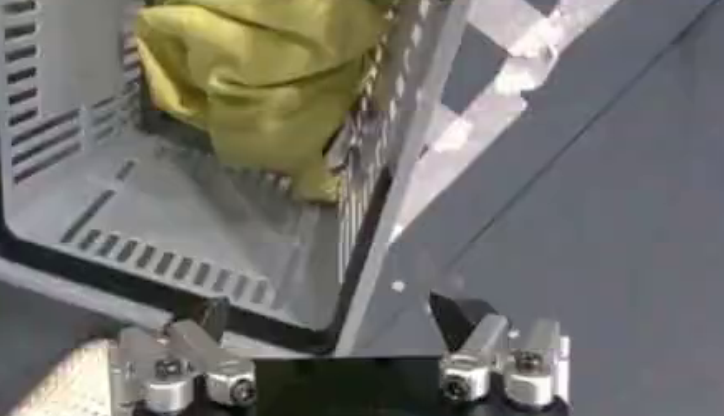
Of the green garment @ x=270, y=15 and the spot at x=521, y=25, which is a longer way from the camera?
spot at x=521, y=25
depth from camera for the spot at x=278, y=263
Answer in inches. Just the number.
17.9
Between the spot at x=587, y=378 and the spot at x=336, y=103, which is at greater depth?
spot at x=587, y=378
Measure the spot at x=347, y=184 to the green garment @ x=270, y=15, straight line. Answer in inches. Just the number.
6.3
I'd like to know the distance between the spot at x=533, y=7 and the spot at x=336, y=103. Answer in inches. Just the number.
7.8
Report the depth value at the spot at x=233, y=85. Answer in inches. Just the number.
16.8
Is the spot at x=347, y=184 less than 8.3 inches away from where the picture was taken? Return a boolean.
False
